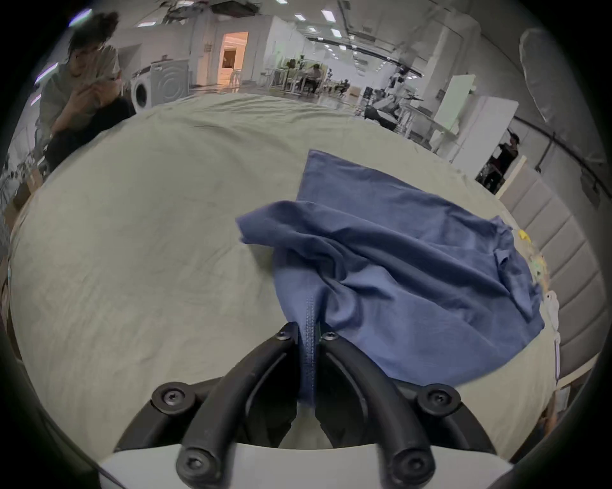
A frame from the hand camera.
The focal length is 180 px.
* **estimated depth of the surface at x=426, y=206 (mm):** 234
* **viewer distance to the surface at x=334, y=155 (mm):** 279
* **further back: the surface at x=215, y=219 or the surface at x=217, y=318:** surface at x=215, y=219
